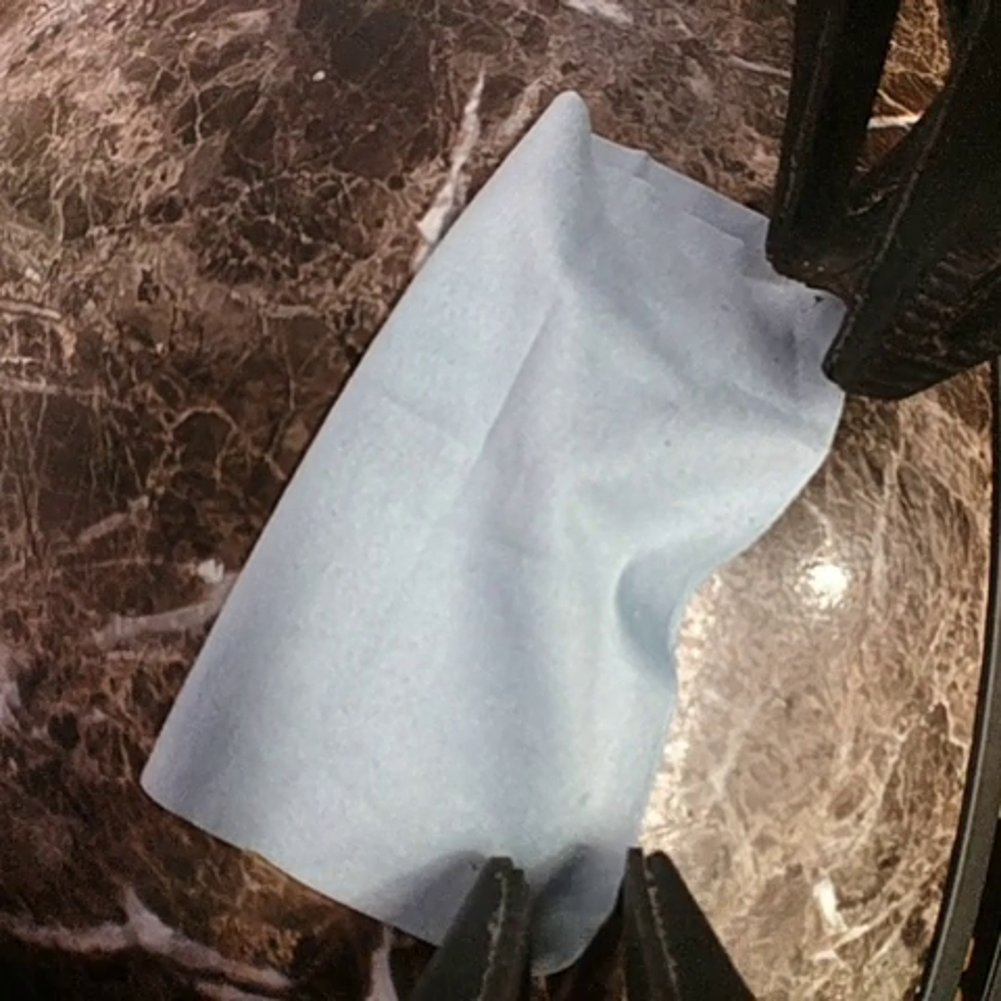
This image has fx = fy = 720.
[request] How much is the width of the light blue cloth? Report lengths in centimeters.
[reply] 6.1
